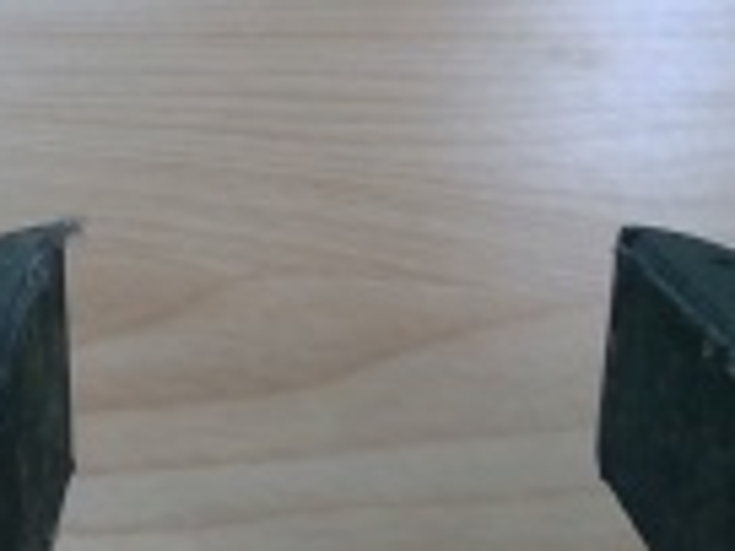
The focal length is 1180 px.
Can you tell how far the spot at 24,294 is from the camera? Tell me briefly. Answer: Looking through the camera, the spot at 24,294 is about 88 mm away.
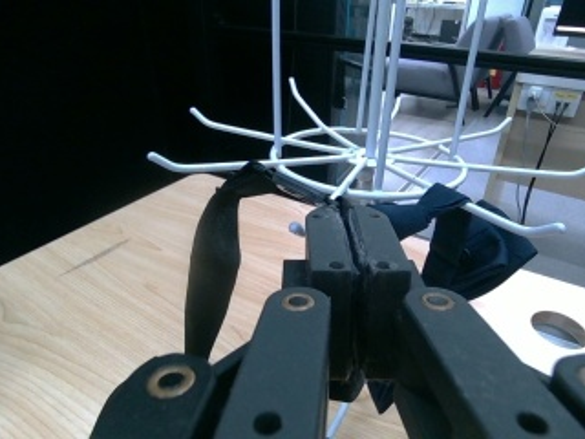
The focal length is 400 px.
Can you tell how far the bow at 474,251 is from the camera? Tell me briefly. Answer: Looking through the camera, the bow at 474,251 is about 174 mm away.
